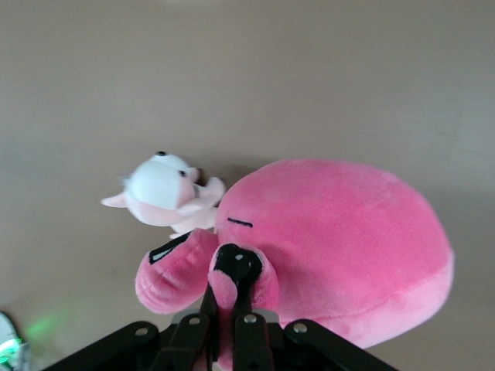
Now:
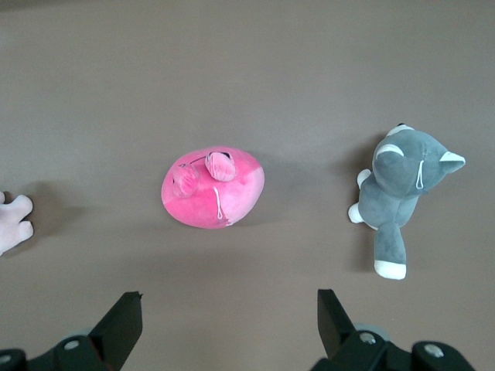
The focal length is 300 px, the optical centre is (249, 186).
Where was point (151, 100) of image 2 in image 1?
[406, 86]
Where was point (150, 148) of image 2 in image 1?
[387, 154]
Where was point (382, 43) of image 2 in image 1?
out of view
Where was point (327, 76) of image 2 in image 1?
out of view
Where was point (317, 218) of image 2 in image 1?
out of view
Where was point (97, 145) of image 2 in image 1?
[315, 136]
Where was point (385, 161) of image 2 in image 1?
out of view
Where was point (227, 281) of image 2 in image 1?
[449, 355]
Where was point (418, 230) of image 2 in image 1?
out of view
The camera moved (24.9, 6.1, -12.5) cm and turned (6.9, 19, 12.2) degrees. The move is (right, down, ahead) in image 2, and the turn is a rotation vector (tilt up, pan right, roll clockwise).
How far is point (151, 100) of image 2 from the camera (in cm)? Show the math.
Same point in image 1: (406, 86)
Lens distortion: small
With the camera's turn undone = (406, 86) rotated by (-6.9, -19, -12.2) degrees = (275, 115)
Disparity in x = 275 - 151 = 124 px
Pixels from centre = 275 - 249 = 26 px
Depth = (focal length * move right - pixels from centre * move ahead) / disparity = (300 * 24.9 - 26 * (-12.5)) / 124 = (7470 - (-325)) / 124 = 7795 / 124 = 62.9 cm
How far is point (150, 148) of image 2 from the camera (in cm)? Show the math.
Same point in image 1: (387, 154)
Lens distortion: small
With the camera's turn undone = (387, 154) rotated by (-6.9, -19, -12.2) degrees = (274, 176)
Disparity in x = 274 - 150 = 124 px
Pixels from centre = 274 - 249 = 25 px
Depth = (focal length * move right - pixels from centre * move ahead) / disparity = (300 * 24.9 - 25 * (-12.5)) / 124 = (7470 - (-312.5)) / 124 = 7782.5 / 124 = 62.8 cm
